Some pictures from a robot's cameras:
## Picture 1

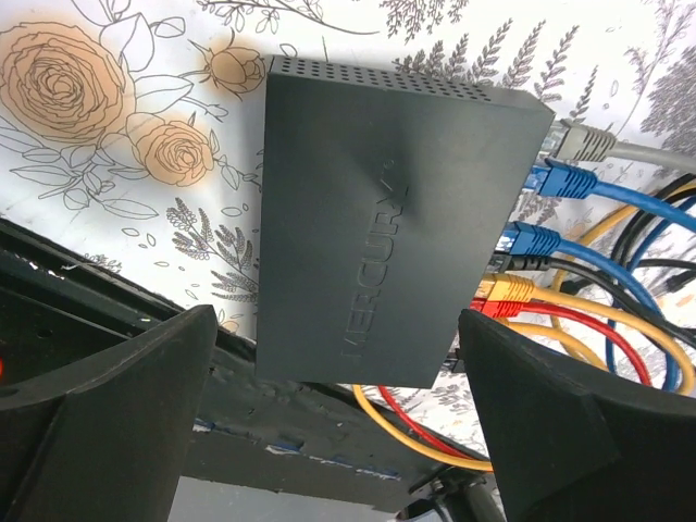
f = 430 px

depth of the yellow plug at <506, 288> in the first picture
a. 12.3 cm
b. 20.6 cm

b. 20.6 cm

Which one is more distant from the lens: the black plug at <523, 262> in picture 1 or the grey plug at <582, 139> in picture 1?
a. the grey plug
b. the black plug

b. the black plug

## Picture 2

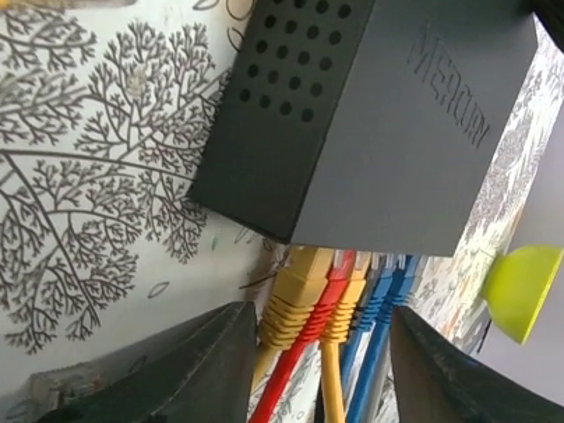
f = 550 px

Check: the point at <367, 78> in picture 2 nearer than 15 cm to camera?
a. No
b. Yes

b. Yes

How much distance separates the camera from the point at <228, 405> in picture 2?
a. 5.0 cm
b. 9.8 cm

b. 9.8 cm

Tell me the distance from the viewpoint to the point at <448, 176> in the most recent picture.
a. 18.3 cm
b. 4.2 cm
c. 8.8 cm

a. 18.3 cm

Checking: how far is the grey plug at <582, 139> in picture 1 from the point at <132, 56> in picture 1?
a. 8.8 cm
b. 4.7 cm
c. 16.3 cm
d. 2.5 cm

c. 16.3 cm

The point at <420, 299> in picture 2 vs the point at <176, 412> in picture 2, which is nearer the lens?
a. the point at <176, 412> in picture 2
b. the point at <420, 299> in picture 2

a. the point at <176, 412> in picture 2

